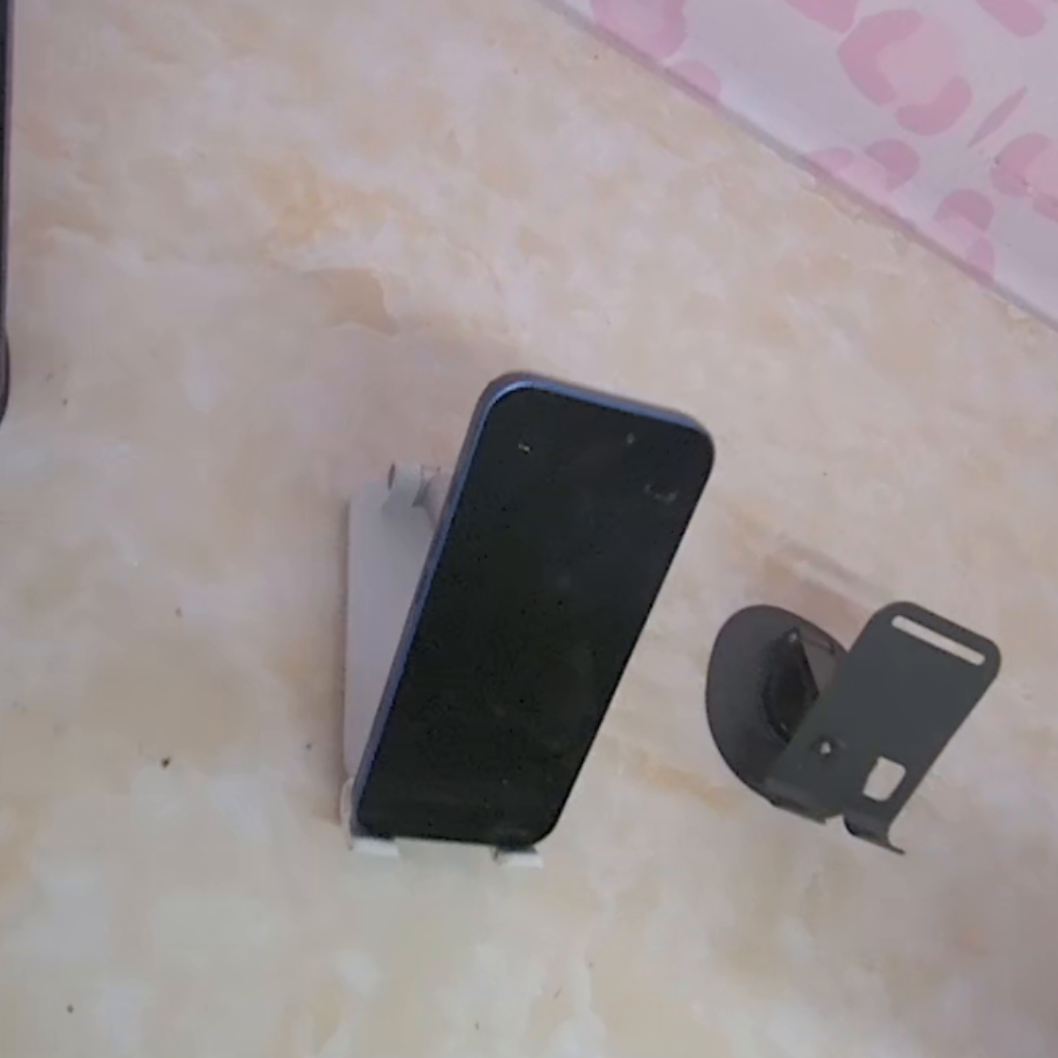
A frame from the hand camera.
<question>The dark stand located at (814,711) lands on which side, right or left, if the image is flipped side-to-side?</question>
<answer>left</answer>
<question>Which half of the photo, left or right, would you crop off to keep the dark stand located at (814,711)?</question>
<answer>left</answer>
